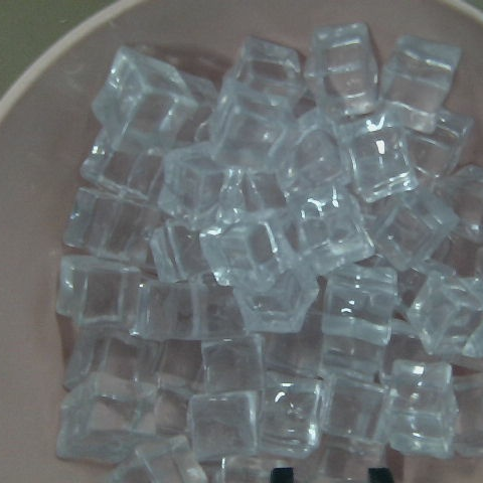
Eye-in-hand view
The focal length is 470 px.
Would you say the ice at (417,74) is wider than 0.4 inches? Return a boolean.
true
Looking at this photo, what's the depth of the ice at (417,74)?
6.0 inches
